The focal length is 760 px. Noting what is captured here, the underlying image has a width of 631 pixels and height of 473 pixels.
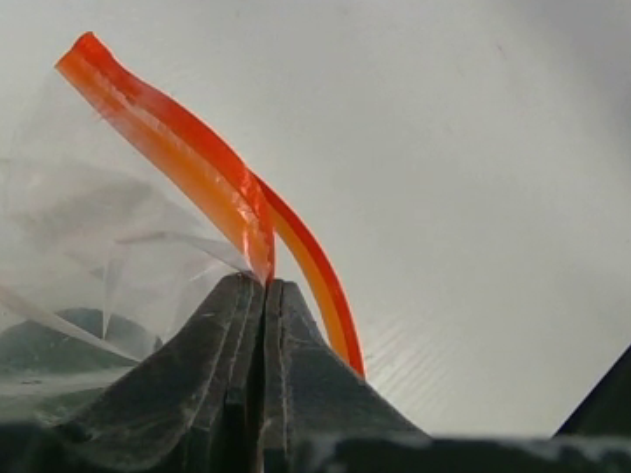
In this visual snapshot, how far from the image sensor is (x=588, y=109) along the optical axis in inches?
22.12

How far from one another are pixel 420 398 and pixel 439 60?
0.224 meters

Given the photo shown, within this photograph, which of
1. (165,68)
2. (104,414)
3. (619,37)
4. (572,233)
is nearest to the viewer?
(104,414)

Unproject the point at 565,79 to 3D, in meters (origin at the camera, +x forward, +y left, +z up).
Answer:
(0.559, -0.183, 0.116)

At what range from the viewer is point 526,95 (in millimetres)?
532

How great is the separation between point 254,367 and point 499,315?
14.38 inches

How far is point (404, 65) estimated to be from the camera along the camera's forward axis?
482mm

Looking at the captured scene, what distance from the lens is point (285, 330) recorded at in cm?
11.3

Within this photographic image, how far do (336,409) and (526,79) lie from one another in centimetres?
49.4

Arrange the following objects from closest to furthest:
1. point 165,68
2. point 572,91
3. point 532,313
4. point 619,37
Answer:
1. point 165,68
2. point 532,313
3. point 572,91
4. point 619,37

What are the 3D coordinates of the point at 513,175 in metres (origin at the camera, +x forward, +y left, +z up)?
(0.499, -0.128, 0.040)

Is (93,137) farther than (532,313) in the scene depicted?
No

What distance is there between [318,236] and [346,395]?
0.318 metres

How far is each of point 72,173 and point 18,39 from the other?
2.97 inches

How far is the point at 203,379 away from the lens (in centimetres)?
9.3

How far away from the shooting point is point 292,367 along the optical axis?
0.323ft

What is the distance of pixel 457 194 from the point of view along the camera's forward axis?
0.468m

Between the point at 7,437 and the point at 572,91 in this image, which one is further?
the point at 572,91

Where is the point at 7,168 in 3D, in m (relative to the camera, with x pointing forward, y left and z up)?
(0.334, 0.138, 0.031)

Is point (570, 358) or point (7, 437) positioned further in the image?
point (570, 358)

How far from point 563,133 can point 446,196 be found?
0.131 m

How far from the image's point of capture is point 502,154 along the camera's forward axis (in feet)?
1.639

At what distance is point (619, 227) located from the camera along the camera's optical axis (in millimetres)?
535
